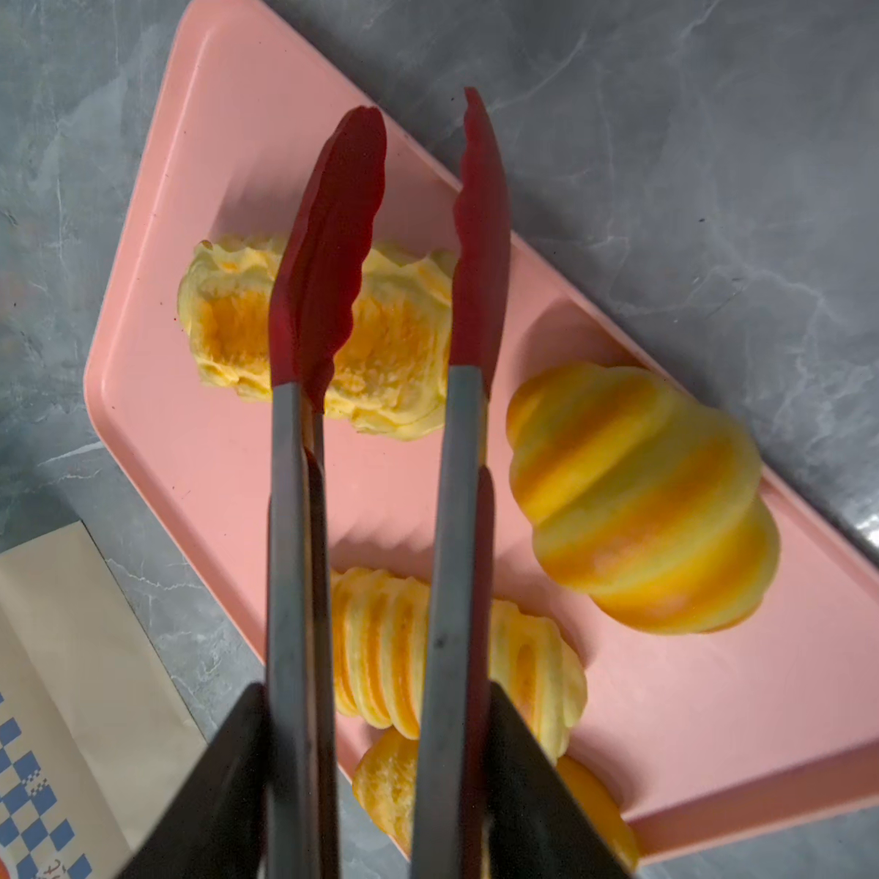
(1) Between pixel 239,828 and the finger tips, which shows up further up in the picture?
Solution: the finger tips
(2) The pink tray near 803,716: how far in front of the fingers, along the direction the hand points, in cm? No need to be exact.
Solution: around 4 centimetres
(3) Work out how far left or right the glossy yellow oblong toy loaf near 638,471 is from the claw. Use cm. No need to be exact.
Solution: right 7 centimetres
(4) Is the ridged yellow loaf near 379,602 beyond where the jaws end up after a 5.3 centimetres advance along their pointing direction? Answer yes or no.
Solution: yes
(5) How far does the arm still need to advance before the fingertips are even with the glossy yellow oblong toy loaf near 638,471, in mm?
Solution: around 51 millimetres
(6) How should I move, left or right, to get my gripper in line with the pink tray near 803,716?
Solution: right
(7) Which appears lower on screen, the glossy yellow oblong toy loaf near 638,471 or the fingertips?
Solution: the fingertips
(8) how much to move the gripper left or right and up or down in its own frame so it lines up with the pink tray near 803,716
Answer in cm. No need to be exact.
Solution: right 15 centimetres, then down 7 centimetres
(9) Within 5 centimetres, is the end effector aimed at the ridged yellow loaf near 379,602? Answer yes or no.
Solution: no
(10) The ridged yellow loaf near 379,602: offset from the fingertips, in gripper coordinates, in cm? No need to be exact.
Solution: right 1 centimetre, then down 8 centimetres, then forward 11 centimetres
